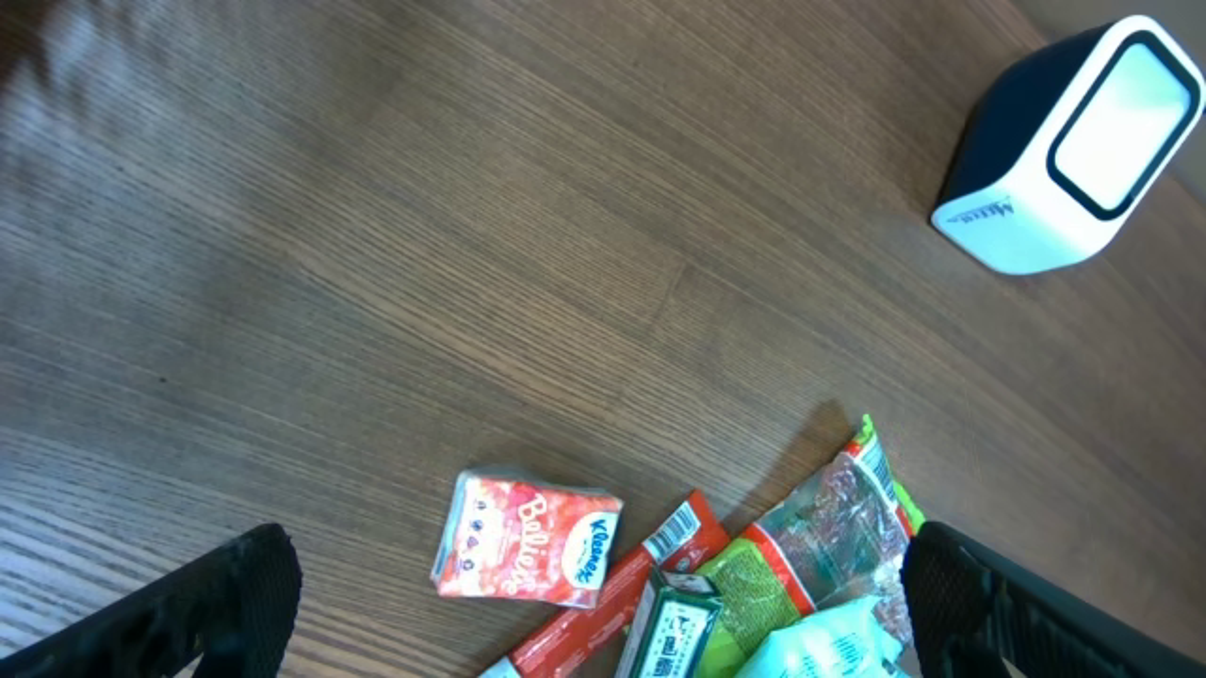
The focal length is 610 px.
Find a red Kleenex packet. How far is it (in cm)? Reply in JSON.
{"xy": [530, 530], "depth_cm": 26.1}
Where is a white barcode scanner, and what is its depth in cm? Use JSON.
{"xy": [1082, 121], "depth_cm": 32.4}
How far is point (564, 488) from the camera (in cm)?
27.8
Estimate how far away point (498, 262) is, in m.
0.289
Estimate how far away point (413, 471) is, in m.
0.275
